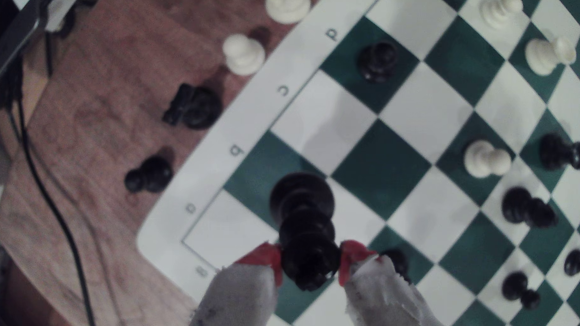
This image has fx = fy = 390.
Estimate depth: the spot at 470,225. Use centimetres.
That's 18 cm.

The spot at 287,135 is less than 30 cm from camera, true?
yes

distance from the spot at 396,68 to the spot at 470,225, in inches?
It comes to 4 in.

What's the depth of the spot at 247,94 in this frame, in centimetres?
Close to 19 cm.

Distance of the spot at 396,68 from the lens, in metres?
Roughly 0.18 m from the viewpoint.

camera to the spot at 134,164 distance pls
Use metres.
About 0.19 m from the camera.

